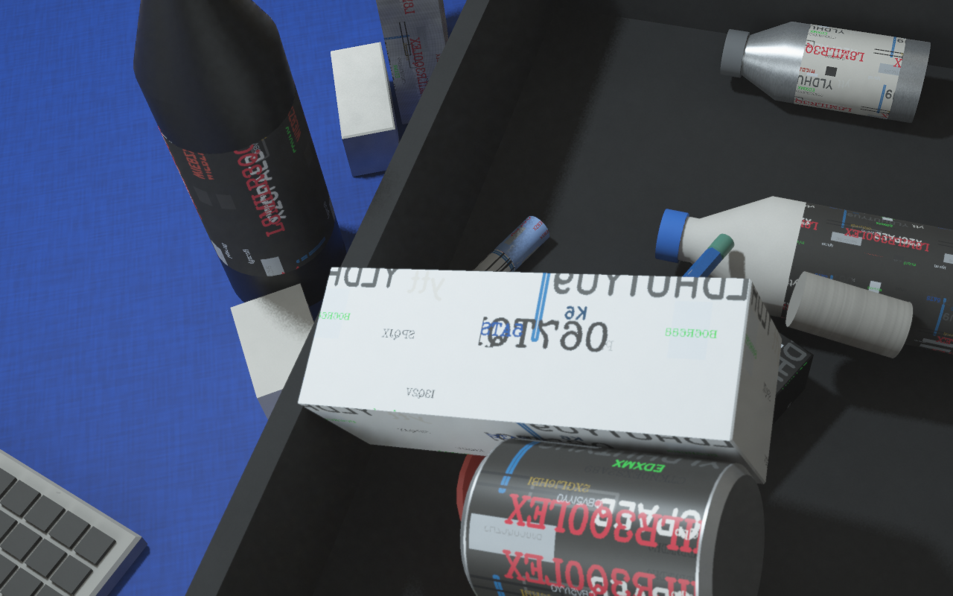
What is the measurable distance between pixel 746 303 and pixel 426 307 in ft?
0.48

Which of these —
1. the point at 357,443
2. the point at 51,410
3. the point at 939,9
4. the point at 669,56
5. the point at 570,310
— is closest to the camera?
the point at 570,310

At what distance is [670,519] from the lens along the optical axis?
457 mm

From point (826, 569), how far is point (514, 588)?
207mm

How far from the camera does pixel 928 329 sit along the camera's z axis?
0.64 metres

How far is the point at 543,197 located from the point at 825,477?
0.25 meters

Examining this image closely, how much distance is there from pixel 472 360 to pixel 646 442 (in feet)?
0.28

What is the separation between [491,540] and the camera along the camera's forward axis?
0.49m

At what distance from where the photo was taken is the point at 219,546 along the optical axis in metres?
0.53

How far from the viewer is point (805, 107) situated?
79.4 centimetres

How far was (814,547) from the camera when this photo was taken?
2.047ft

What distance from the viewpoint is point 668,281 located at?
505 millimetres

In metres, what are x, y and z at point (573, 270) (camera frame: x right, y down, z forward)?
(0.060, -0.017, 0.738)

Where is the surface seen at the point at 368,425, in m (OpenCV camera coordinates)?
(-0.052, 0.061, 0.575)

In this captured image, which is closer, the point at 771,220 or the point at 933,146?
the point at 771,220

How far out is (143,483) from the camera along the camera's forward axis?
68.6 cm

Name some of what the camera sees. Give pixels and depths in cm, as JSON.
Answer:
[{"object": "bottle", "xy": [831, 68], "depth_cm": 75.2}]

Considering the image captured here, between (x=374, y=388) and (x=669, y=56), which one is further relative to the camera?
(x=669, y=56)
